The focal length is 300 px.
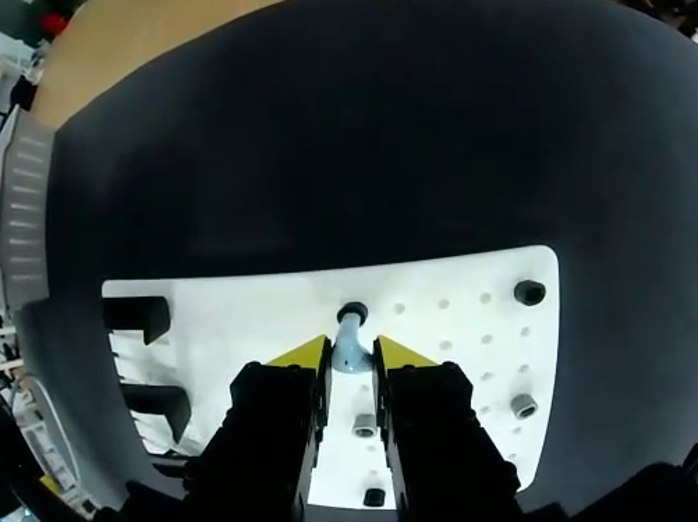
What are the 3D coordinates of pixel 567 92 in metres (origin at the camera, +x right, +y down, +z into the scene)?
(0.124, -0.093, 0.112)

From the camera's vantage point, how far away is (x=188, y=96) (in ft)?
0.52

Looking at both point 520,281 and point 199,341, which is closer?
point 520,281

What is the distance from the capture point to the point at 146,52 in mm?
172

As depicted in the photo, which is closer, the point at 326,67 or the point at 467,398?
the point at 467,398

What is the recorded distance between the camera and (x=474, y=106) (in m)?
0.12

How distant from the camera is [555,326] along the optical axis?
11.7 cm

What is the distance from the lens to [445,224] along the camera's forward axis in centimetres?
13.1

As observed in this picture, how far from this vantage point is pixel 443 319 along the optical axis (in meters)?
0.13

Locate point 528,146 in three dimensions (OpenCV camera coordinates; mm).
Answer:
(90, -56, 120)

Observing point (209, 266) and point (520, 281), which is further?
point (209, 266)

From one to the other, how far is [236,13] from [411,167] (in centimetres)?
18.6

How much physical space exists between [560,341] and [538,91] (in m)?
0.14

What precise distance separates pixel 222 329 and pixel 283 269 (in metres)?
0.05

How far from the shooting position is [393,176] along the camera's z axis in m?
0.13

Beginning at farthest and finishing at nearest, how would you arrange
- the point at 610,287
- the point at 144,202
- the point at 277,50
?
the point at 144,202 → the point at 277,50 → the point at 610,287

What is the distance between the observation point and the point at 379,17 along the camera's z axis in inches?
5.14

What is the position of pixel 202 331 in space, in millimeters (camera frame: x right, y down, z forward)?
(-84, 42, 152)

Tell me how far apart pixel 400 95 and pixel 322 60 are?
0.05 meters

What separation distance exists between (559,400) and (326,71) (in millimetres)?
228

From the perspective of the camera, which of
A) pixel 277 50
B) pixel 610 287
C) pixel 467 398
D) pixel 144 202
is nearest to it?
pixel 467 398

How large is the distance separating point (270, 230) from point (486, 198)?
108mm

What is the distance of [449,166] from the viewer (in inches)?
5.07
